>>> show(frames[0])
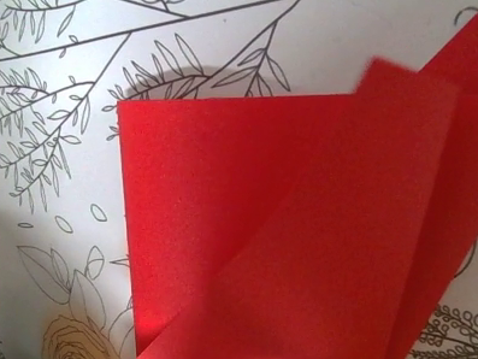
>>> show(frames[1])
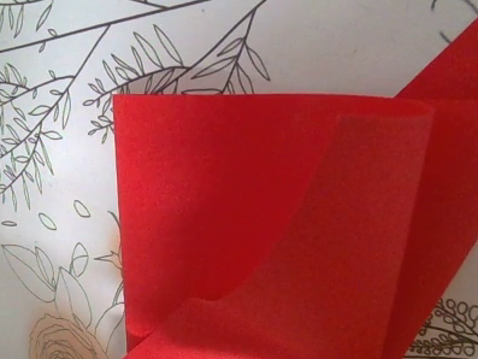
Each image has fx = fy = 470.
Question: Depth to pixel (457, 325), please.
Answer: 7.4 centimetres

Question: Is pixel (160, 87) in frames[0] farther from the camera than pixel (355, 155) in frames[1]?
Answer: yes

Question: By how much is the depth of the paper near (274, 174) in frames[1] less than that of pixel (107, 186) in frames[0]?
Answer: 3.1 centimetres

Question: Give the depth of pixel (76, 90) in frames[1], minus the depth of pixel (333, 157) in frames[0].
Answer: 3.2 centimetres

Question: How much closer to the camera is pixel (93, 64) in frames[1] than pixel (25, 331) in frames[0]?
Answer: 4.2 centimetres

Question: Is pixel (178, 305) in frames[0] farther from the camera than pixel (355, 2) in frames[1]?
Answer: yes

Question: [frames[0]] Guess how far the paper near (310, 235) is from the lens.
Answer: 8.2 centimetres

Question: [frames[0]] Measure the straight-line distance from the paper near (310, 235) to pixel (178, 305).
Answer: 3.9 centimetres

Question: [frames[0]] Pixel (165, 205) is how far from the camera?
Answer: 10.0 centimetres

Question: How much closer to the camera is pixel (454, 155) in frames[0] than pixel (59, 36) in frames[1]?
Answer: 3.9 centimetres

